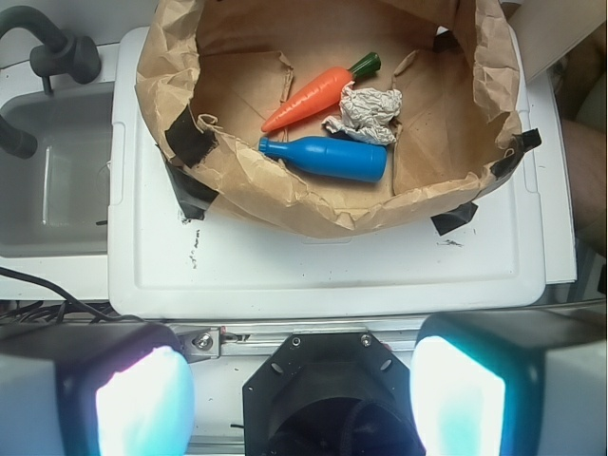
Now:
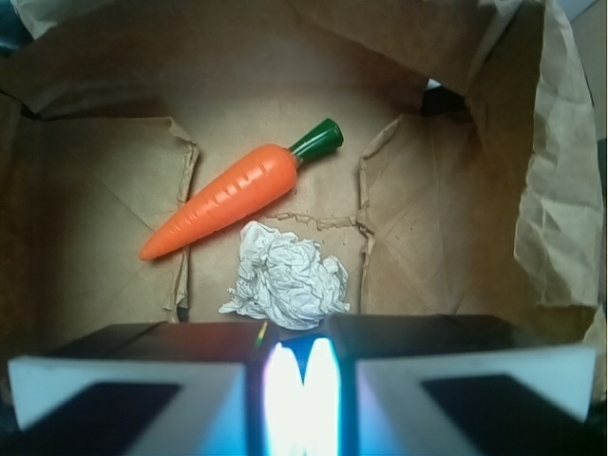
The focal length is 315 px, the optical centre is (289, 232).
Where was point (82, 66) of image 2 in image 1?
[232, 20]
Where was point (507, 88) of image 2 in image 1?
[470, 20]
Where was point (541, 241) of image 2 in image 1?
[485, 87]
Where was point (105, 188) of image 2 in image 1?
[237, 95]
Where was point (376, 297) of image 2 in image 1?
[403, 160]
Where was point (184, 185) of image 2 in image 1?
[285, 92]
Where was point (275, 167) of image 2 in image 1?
[340, 77]
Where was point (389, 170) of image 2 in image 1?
[412, 86]
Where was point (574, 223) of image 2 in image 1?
[499, 76]
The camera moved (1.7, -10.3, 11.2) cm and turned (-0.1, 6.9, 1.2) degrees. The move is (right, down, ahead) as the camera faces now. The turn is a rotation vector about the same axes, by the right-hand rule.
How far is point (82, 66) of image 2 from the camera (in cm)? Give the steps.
In image 1: (232, 20)
Lens distortion: too large to triangulate
Depth ≈ 14.6 cm
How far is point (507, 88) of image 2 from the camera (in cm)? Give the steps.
In image 1: (470, 20)
Lens distortion: too large to triangulate
Depth ≈ 11.8 cm
